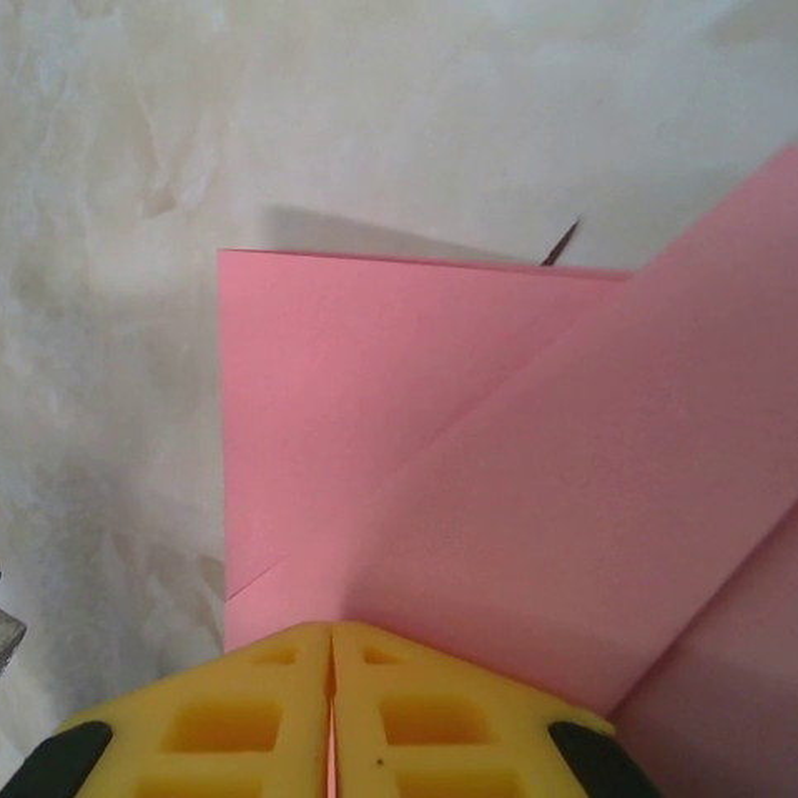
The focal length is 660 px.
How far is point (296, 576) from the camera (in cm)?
9.9
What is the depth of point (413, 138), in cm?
7.9
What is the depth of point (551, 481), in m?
0.069
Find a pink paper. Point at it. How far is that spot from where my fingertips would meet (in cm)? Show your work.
Where the fingertips would meet: pixel (335, 652), depth ≈ 9.3 cm
Pink paper: pixel (551, 541), depth ≈ 6.9 cm
Forward = object depth − fingertip depth = 6.9 − 9.3 = -2.4 cm
Right of the fingertips ≈ 2.3 cm
Down from the fingertips ≈ -2.1 cm
Distance = √(forward² + right² + down²) = √((-2.4)² + 2.3² + (-2.1)²) = 3.9 cm
